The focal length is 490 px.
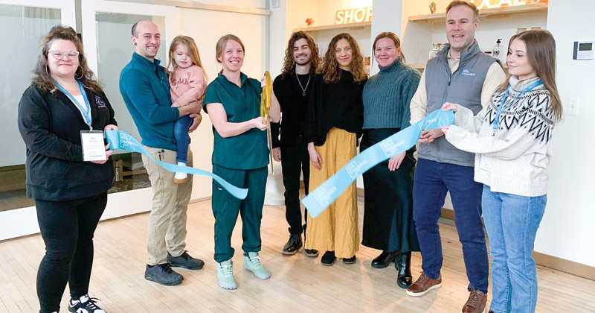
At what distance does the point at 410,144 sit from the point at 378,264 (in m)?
1.30

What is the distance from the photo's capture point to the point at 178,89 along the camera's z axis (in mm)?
3260

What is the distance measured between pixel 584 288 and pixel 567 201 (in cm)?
60

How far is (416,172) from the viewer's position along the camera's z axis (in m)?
2.97

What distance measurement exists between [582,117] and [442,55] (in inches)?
50.4

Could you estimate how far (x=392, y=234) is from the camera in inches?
134

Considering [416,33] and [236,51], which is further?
[416,33]

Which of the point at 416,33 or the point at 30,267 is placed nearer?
the point at 30,267

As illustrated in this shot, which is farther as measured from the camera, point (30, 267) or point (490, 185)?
point (30, 267)

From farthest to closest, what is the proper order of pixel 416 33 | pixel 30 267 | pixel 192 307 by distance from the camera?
pixel 416 33 > pixel 30 267 > pixel 192 307

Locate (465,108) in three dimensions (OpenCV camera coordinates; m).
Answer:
(0.90, -0.26, 2.64)

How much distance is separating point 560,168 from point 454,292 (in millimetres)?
1212

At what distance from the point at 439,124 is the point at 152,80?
1774 millimetres

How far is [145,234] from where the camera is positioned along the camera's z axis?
434 centimetres

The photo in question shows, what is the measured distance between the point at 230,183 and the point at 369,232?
110cm

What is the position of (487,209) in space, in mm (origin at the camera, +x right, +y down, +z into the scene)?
(972, 268, 2518)

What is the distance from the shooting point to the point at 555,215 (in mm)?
3564

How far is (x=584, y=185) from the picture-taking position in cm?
340

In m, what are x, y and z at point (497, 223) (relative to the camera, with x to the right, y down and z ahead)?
(1.01, 0.33, 2.47)

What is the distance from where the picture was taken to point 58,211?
7.77 ft

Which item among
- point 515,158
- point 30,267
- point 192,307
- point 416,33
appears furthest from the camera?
point 416,33

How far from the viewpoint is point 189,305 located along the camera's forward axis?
2.99m

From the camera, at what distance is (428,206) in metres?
2.94
